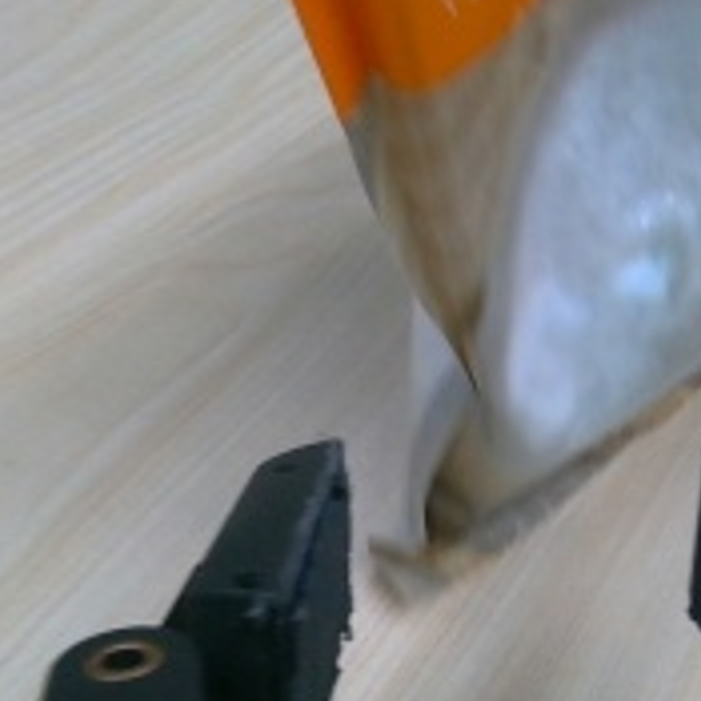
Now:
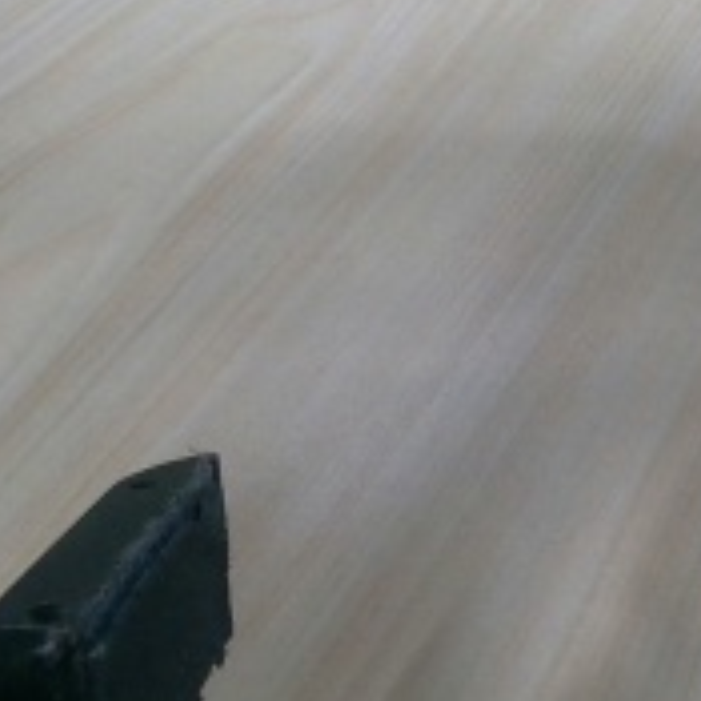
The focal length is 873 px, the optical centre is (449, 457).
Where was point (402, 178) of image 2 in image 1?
hidden
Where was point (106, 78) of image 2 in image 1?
[7, 318]
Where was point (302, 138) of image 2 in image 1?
[217, 425]
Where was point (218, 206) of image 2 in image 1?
[109, 506]
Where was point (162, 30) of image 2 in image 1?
[81, 264]
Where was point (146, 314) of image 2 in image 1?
[0, 649]
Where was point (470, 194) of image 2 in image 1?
[395, 521]
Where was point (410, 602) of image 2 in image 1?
out of view
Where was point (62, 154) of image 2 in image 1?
out of view
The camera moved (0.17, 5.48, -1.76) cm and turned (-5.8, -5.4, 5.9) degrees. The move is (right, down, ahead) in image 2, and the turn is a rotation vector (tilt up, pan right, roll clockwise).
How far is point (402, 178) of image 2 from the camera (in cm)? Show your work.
Same point in image 1: hidden, so can't triangulate
Depth by eye ≈ 20.1 cm
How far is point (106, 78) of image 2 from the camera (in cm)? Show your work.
Same point in image 1: (7, 318)
Lens distortion: small
Without the rotation = (7, 318) rotated by (5.8, 5.4, -5.9) degrees = (83, 275)
Disparity in y = 275 - 78 = 197 px
Pixels from centre = 275 - 457 = -182 px
Depth = (focal length * move down - pixels from centre * move ahead) / disparity = (873 * 5.48 - (-182) * (-1.76)) / 197 = (4784.04 - 320.32) / 197 = 4463.72 / 197 = 22.7 cm
